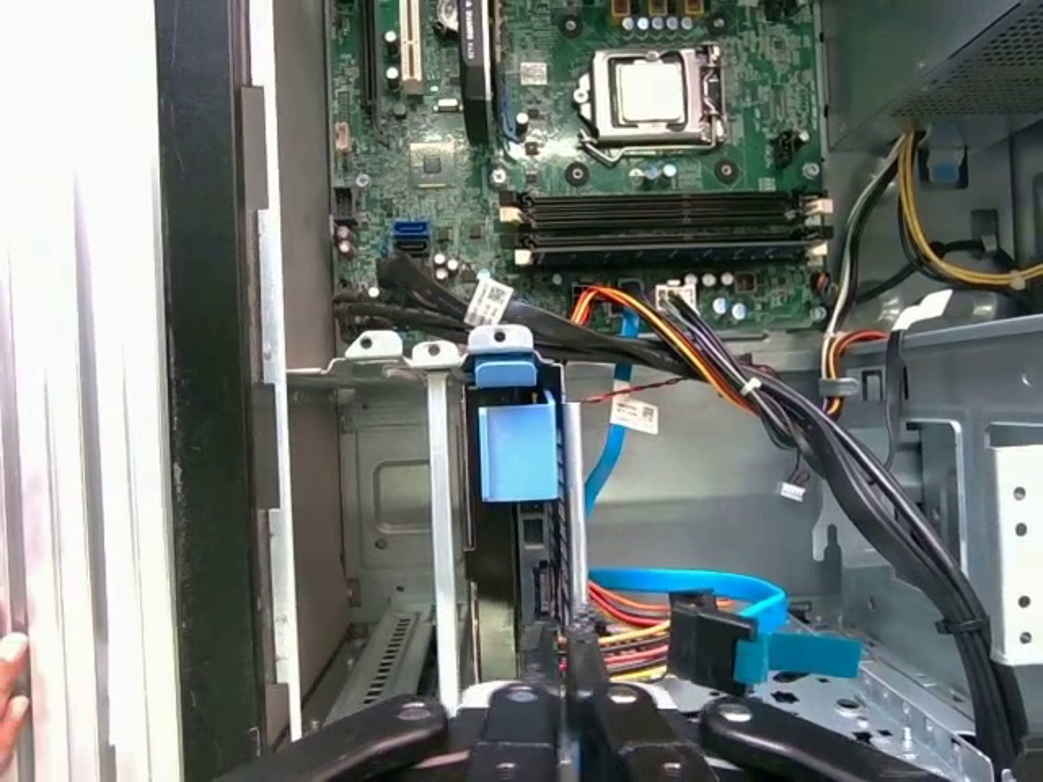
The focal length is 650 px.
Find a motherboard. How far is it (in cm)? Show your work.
Position in the image: (548, 147)
Edge pixels: (333, 165), (822, 165)
Apparent size = 822 - 333 = 489 px
True size: about 24.2 cm
Distance from the camera = focal length * true size / apparent size = 650 * 24.2 / 489 = 32.2 cm
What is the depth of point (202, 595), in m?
0.156
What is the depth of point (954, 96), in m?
0.276
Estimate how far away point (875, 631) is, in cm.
29.9
